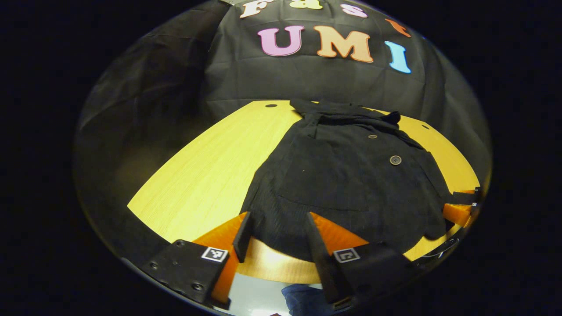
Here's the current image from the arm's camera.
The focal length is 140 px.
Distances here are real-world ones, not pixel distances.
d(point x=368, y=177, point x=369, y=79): 77.9 cm
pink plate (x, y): Pink plate not found
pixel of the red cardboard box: No red cardboard box in this image
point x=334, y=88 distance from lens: 67.3 cm
